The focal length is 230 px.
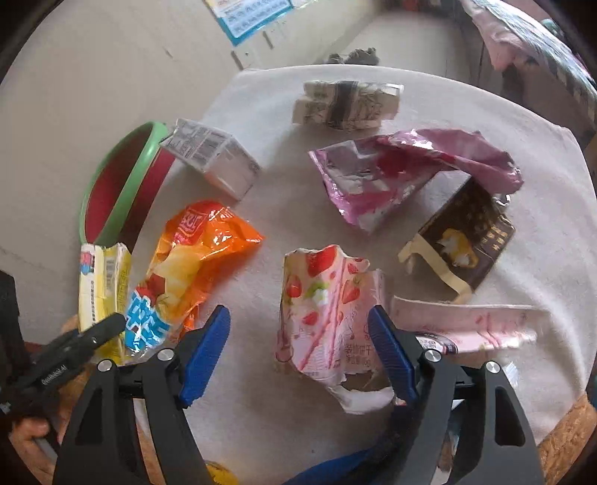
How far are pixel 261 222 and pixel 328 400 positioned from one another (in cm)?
14.5

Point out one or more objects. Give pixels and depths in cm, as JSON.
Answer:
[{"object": "pink foil packet", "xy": [396, 175], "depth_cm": 14.6}, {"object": "brown carton", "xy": [463, 246], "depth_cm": 11.2}, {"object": "orange crinkly snack bag", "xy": [190, 261], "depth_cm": 14.3}, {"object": "crumpled pink strawberry-print wrapper", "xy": [325, 310], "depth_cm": 11.5}, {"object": "white milk carton", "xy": [213, 159], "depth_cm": 15.0}]

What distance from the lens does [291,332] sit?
0.382 feet

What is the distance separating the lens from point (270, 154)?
7.94 inches

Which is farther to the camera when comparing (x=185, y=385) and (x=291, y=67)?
(x=291, y=67)

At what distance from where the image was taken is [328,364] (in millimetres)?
110

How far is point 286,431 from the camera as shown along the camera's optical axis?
13.0cm

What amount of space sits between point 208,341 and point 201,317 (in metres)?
0.102

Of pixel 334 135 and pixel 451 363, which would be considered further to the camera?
pixel 334 135

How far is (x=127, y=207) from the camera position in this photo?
21.8 centimetres

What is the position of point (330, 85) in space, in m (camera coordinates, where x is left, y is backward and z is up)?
(-0.025, -0.152, 0.138)

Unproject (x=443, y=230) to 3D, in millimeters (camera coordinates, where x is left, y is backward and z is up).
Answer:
(-87, -118, 13)

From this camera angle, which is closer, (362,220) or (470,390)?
(470,390)

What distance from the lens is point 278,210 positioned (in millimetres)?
182

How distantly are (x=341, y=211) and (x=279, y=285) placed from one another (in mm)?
68

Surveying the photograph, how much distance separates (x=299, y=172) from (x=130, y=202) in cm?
20.8

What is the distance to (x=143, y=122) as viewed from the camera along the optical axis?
1.303 ft

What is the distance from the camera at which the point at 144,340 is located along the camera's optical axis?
117mm
